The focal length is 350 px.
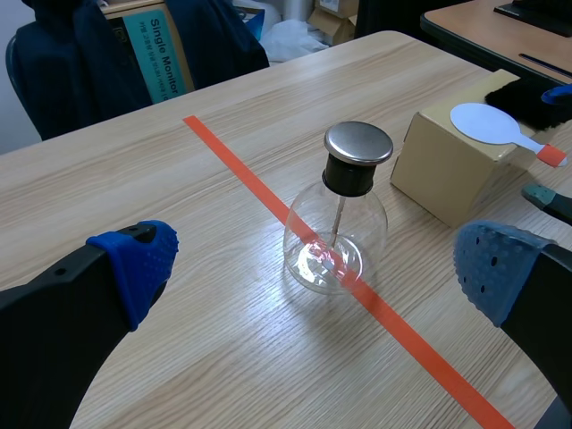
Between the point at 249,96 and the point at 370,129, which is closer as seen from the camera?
the point at 370,129

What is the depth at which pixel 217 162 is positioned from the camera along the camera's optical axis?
0.458 metres

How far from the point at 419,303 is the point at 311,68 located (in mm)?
469

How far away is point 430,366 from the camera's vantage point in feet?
0.982

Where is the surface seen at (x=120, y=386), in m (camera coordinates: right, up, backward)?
(-0.136, -0.133, -0.281)

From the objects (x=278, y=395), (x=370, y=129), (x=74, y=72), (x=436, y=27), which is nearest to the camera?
(x=370, y=129)

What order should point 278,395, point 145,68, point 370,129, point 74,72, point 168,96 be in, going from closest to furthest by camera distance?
point 370,129 < point 278,395 < point 74,72 < point 145,68 < point 168,96

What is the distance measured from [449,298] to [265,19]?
2486 millimetres

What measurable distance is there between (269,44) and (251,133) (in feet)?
5.744

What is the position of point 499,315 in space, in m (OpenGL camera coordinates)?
(0.055, -0.025, -0.092)

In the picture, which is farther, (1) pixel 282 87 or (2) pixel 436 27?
(2) pixel 436 27

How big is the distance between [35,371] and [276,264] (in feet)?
0.978

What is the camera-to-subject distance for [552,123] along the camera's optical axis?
360 mm

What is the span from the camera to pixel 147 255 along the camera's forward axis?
0.095 metres

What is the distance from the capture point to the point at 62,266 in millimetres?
75

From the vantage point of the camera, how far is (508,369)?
29.9cm

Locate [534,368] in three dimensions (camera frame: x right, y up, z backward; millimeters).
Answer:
(212, -127, -301)

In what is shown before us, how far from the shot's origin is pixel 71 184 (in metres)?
0.425

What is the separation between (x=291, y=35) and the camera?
6.693 feet

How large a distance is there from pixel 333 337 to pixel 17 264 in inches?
12.67

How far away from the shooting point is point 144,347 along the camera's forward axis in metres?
0.302

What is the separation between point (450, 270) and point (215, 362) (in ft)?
0.816

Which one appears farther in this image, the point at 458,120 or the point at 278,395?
the point at 458,120
